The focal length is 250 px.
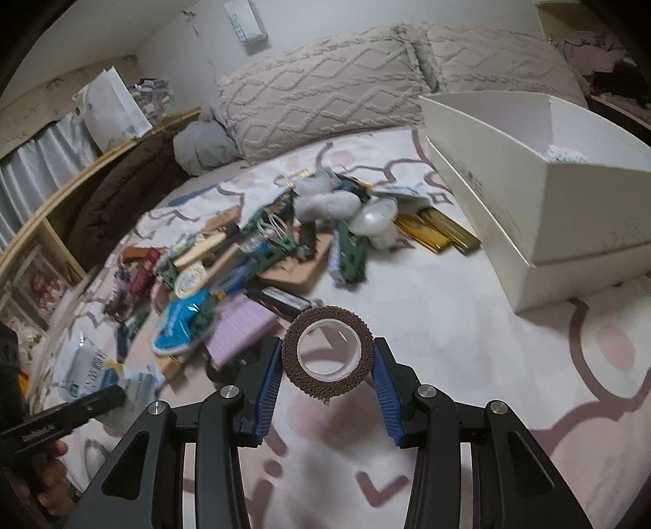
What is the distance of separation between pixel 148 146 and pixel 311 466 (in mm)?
1066

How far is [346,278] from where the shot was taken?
0.728 ft

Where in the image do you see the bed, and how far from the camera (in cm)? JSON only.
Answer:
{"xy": [467, 325], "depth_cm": 15.5}

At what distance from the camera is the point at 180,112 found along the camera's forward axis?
863mm

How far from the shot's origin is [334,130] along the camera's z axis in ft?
2.182

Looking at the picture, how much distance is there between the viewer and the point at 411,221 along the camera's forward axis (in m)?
0.246

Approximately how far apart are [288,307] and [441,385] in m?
0.133

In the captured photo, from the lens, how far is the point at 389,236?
232 mm

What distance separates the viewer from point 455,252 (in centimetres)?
20.6

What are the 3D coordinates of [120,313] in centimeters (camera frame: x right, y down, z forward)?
(-33.6, 5.3, 30.0)

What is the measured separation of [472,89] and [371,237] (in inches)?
28.08

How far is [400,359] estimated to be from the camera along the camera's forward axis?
15.6cm

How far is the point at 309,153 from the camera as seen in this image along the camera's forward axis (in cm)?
44.3

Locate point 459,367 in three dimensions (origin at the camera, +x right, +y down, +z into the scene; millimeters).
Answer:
(83, 55, 137)

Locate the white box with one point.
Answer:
(541, 203)

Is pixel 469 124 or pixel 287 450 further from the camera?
pixel 469 124

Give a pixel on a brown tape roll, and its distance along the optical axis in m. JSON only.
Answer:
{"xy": [327, 356], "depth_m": 0.176}

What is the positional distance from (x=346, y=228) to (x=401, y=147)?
0.892 feet

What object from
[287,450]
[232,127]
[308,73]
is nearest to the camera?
[287,450]

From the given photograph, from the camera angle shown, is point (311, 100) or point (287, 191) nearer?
point (287, 191)
